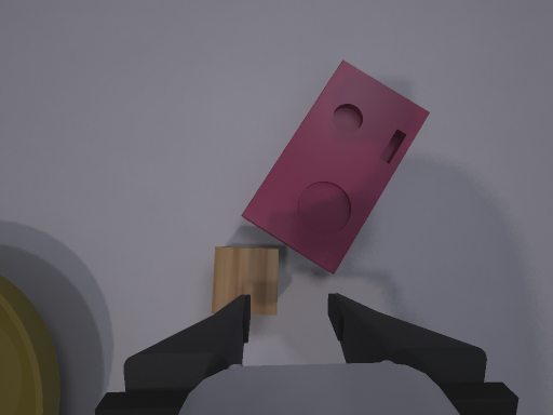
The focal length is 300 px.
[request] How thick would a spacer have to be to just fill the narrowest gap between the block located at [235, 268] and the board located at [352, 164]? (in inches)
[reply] 0.2
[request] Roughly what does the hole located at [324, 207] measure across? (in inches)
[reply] 1.4
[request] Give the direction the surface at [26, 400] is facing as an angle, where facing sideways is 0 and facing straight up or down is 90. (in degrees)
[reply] 68
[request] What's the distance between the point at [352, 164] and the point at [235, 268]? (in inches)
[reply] 3.9
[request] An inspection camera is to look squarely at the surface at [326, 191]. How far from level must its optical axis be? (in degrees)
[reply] 90
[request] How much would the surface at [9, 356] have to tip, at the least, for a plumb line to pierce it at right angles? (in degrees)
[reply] 0
